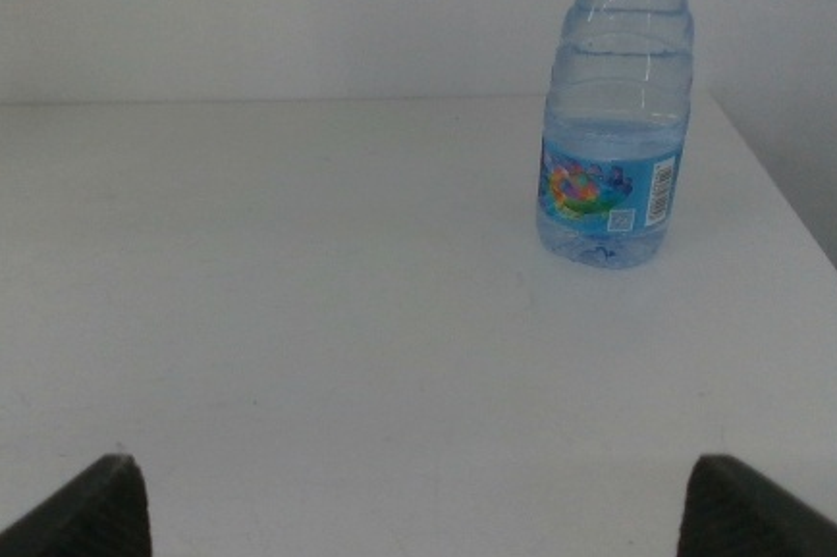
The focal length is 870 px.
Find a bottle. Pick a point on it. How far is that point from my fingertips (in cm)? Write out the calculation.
Where the fingertips would meet: pixel (416, 520), depth ≈ 11.9 cm
Bottle: pixel (623, 66), depth ≈ 38.3 cm
Ahead = object depth - fingertip depth = 38.3 - 11.9 = 26.4 cm
Right of the fingertips ≈ 10.5 cm
Down from the fingertips ≈ -12.8 cm
Straight-line distance = √(ahead² + right² + down²) = √(26.4² + 10.5² + (-12.8)²) = 31.2 cm
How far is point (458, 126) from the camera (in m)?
0.580
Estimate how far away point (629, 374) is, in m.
0.374
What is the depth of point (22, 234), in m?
0.478
